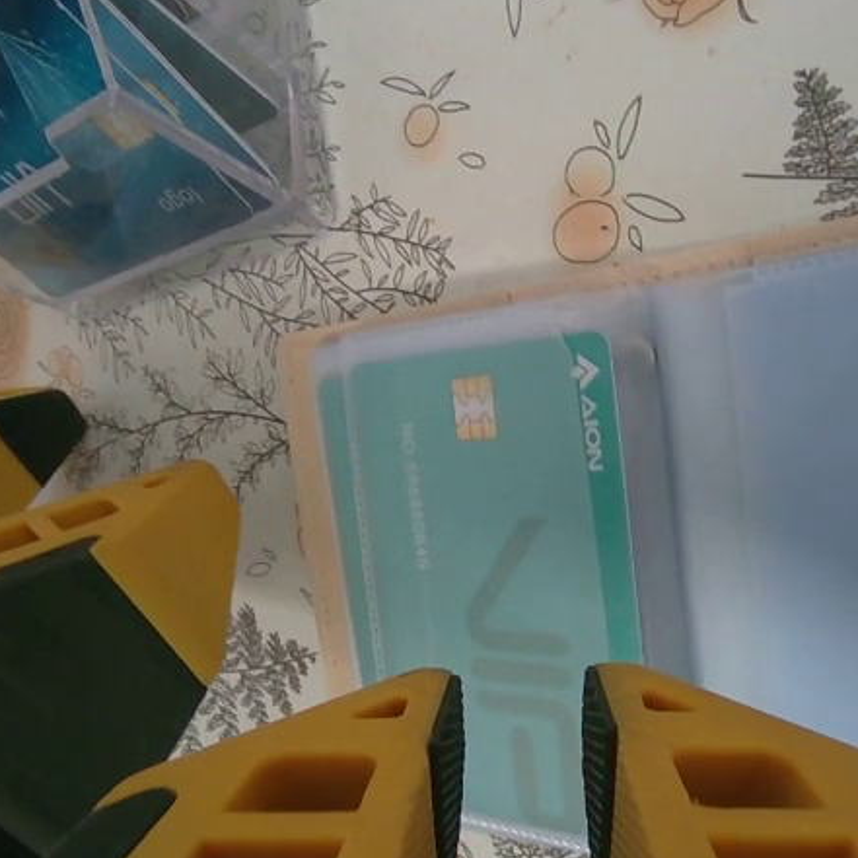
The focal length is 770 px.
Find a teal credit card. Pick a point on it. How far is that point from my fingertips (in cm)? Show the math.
Where the fingertips would meet: at (524, 704), depth: about 9.4 cm
Teal credit card: at (475, 456), depth: about 13.7 cm
Ahead = object depth - fingertip depth = 13.7 - 9.4 = 4.3 cm
Right of the fingertips: about -0.8 cm
Down from the fingertips: about -2.8 cm
Distance = sqrt(ahead^2 + right^2 + down^2) = sqrt(4.3^2 + (-0.8)^2 + (-2.8)^2) = 5.2 cm
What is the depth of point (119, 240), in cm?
17.6
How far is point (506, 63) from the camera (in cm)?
13.9
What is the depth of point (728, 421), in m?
0.121
